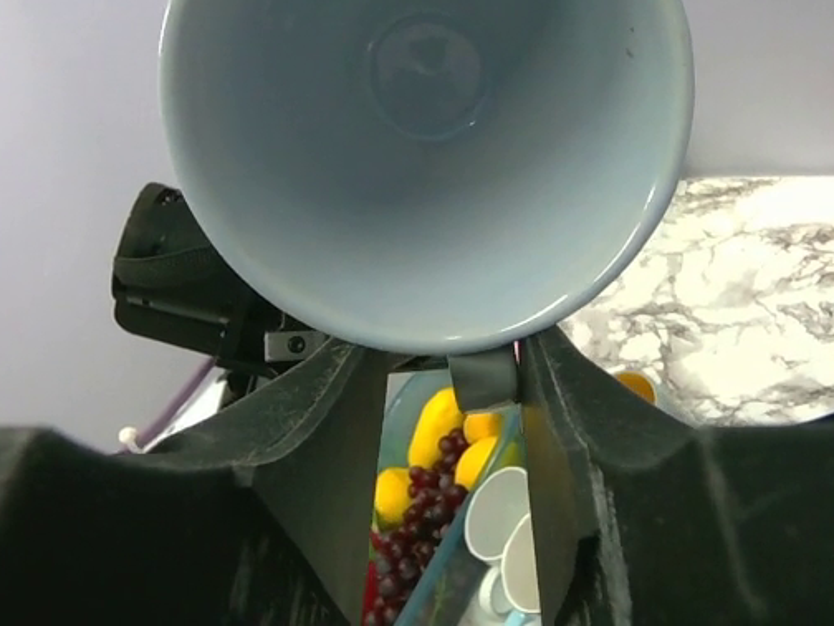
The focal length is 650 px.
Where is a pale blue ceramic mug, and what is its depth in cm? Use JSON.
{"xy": [429, 47], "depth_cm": 16.6}
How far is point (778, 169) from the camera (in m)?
0.76
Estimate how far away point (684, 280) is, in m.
0.76
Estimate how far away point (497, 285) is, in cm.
12.6
